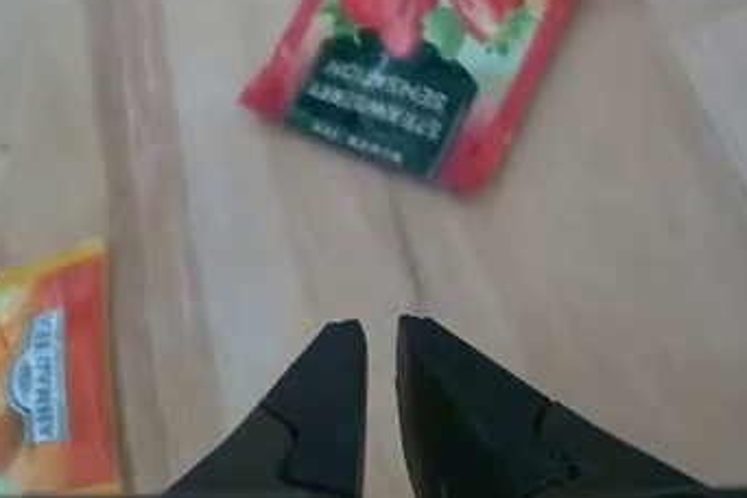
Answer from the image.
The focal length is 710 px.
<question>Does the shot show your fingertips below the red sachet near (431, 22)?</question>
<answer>Yes.</answer>
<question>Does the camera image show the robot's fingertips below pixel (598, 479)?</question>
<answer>No.</answer>
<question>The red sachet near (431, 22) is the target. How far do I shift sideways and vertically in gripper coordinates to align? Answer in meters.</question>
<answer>You'd move 0.018 meters to the right and 0.041 meters up.</answer>
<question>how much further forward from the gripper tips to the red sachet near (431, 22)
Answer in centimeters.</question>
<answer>Around 7.3 centimeters forward.</answer>
